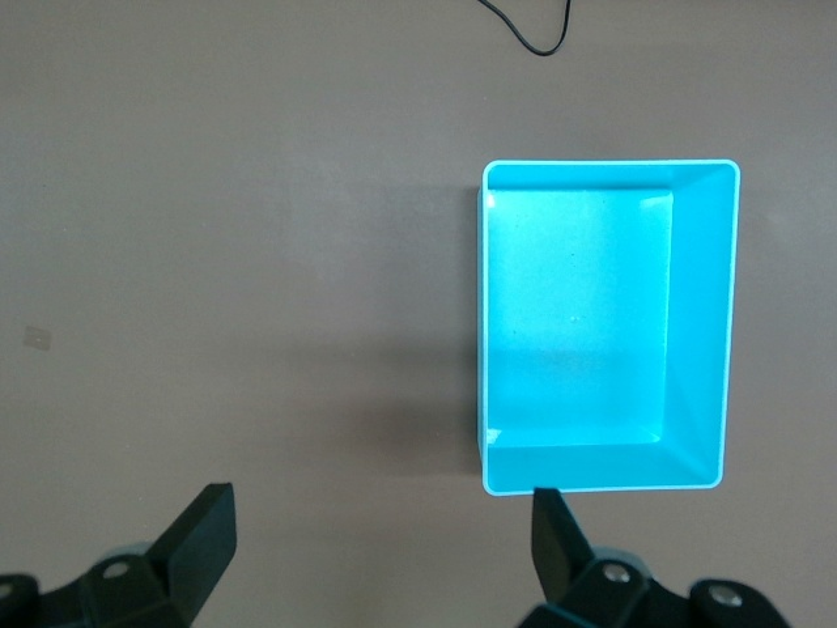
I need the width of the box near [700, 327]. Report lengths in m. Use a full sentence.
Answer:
From the image, the width of the box near [700, 327] is estimated at 0.245 m.
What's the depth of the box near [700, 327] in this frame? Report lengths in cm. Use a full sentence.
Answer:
The camera sees the box near [700, 327] at a depth of 52.4 cm.
